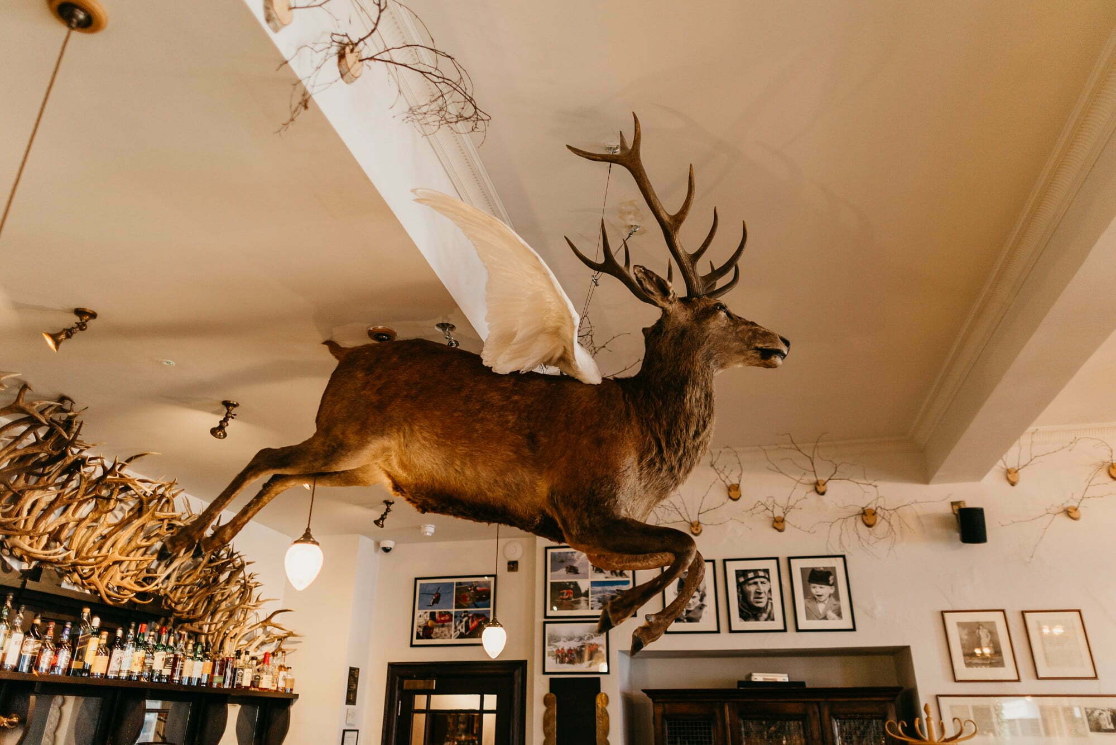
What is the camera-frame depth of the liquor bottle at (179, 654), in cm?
504.3
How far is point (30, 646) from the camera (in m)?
4.004
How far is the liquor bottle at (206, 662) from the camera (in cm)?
528.9
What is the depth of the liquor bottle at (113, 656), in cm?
455.5
